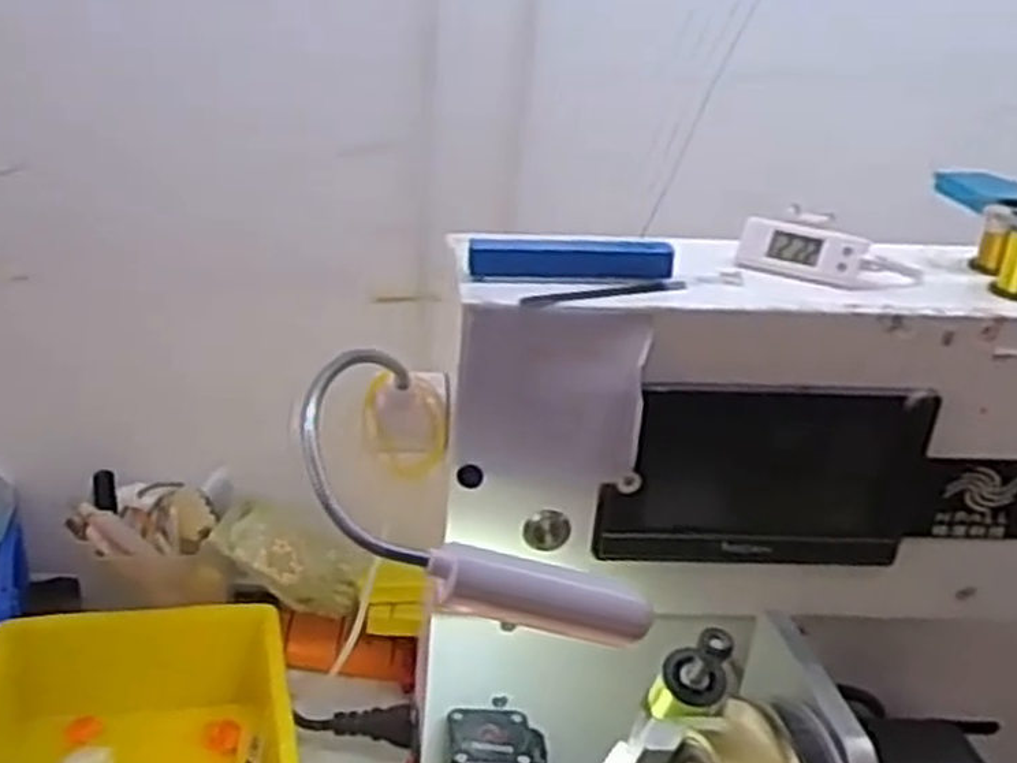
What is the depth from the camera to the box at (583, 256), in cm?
45.3
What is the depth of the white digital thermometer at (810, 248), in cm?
46.5
